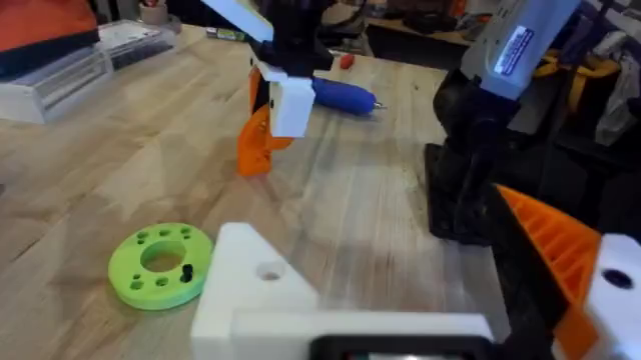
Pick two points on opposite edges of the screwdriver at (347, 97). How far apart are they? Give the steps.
Actual span ≈ 4.5 cm
Opposite edges: (344, 111), (350, 85)
Apparent span = √((350 - 344)² + (111 - 85)²) = 27 px
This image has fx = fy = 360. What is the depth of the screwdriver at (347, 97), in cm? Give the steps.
Depth = focal length · actual span / apparent span = 360 · 4.5 / 27 = 60.0 cm
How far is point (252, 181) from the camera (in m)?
0.456
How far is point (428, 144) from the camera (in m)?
0.564
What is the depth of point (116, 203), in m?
0.399
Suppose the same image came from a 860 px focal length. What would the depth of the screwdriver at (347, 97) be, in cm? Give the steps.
Depth = focal length · actual span / apparent span = 860 · 4.5 / 27 = 143.3 cm
